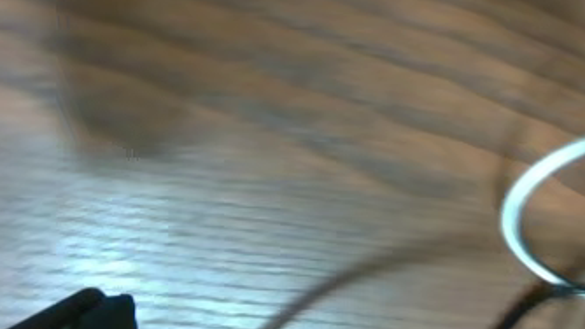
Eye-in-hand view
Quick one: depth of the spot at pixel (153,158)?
About 163 mm
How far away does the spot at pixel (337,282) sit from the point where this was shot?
About 181 mm
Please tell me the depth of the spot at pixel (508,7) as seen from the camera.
About 164 mm
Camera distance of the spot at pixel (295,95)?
About 163 mm
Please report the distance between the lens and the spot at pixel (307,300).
About 181 mm
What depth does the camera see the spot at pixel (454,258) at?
About 185 mm
